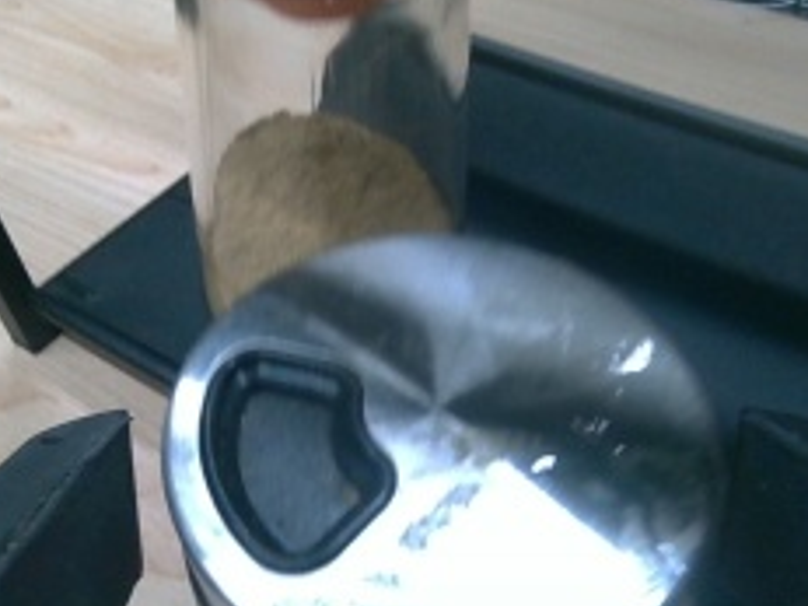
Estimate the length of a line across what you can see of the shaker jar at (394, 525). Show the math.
Actual size ~ 4.6 cm
Opposite edges: (176, 525), (715, 525)
Size in pixels = 715 - 176 = 539 px
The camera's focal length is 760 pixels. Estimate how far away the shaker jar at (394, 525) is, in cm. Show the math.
Distance = focal length * actual size / size in pixels = 760 * 4.6 / 539 = 6.5 cm
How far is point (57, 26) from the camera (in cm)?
35.0
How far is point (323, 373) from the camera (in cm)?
7.2
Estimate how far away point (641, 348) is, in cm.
7.3
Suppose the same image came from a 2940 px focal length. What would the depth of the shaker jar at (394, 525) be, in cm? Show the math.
Distance = focal length * actual size / size in pixels = 2940 * 4.6 / 539 = 25.1 cm
